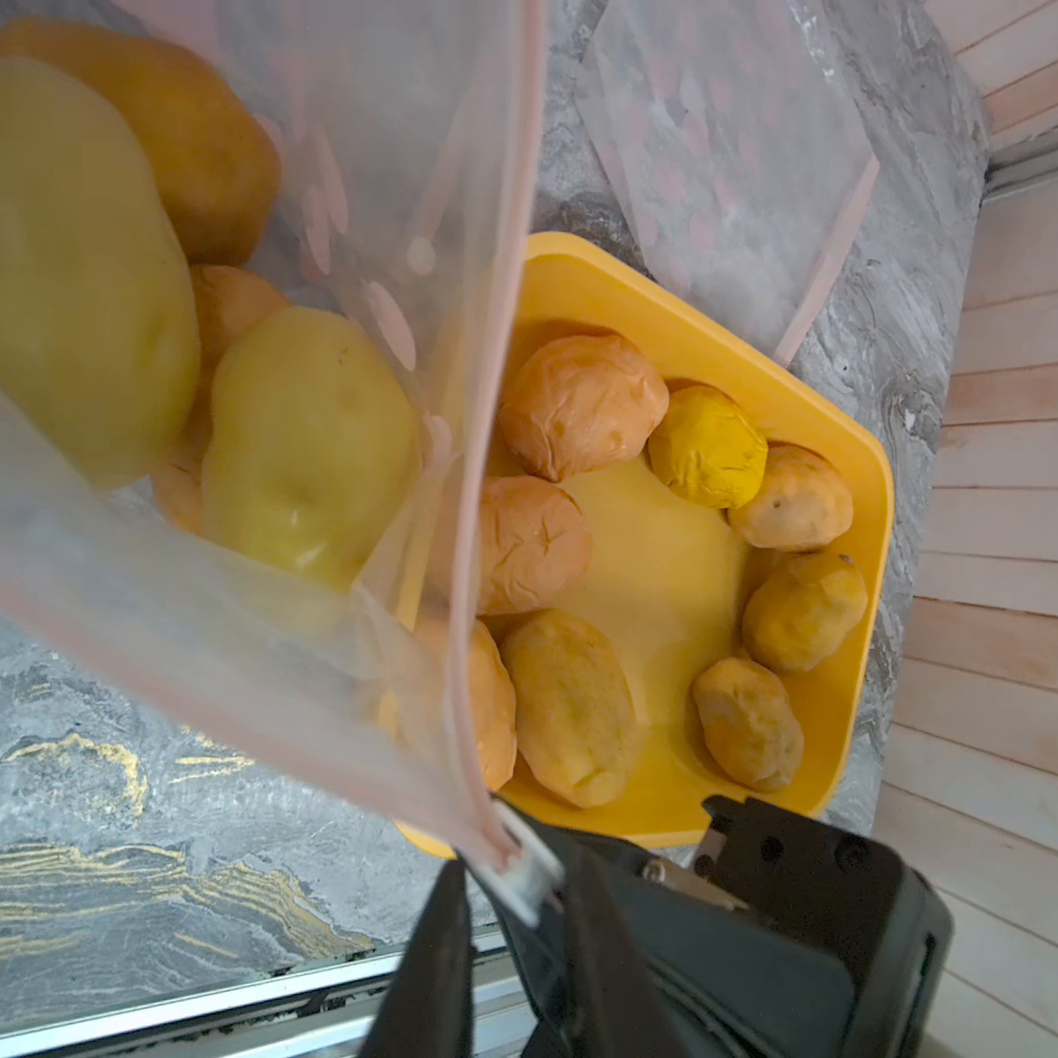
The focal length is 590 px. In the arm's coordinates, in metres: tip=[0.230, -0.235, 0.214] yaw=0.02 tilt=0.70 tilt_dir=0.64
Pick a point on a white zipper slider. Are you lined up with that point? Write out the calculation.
White zipper slider: at (526, 861)
Going straight down, the gripper lands at: (506, 864)
Offset right in the picture ≈ 0.004 m
Offset up in the picture ≈ -0.001 m
Picture right, in the arm's axes = (cos(yaw), sin(yaw)) = (cos(0.02), sin(0.02)) = (1.000, 0.020)
Picture up, in the arm's axes = (-sin(yaw), cos(yaw)) = (-0.020, 1.000)
Move = offset right · picture right + offset up · picture up = 0.004 · (1.000, 0.020) + (-0.001) · (-0.020, 1.000) = (0.004, -0.001) m
Target = tip + move = (0.230, -0.235) + (0.004, -0.001) = (0.234, -0.236) m
Distance to move = √(0.004² + (-0.001)²) = 0.004 m
Lined up (within 0.02 m)? 0.004 < 0.02, so yes
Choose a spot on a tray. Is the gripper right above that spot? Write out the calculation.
Tray: at (870, 566)
Going straight down, the gripper lands at: (506, 864)
Offset right in the picture ≈ 0.375 m
Offset up in the picture ≈ 0.005 m
Picture right, in the arm's axes = (cos(yaw), sin(yaw)) = (cos(0.02), sin(0.02)) = (1.000, 0.020)
Picture up, in the arm's axes = (-sin(yaw), cos(yaw)) = (-0.020, 1.000)
Move = offset right · picture right + offset up · picture up = 0.375 · (1.000, 0.020) + 0.005 · (-0.020, 1.000) = (0.375, 0.013) m
Target = tip + move = (0.230, -0.235) + (0.375, 0.013) = (0.605, -0.222) m
Distance to move = √(0.375² + 0.013²) = 0.375 m
Lined up (within 0.02 m)? 0.375 ≥ 0.02, so no
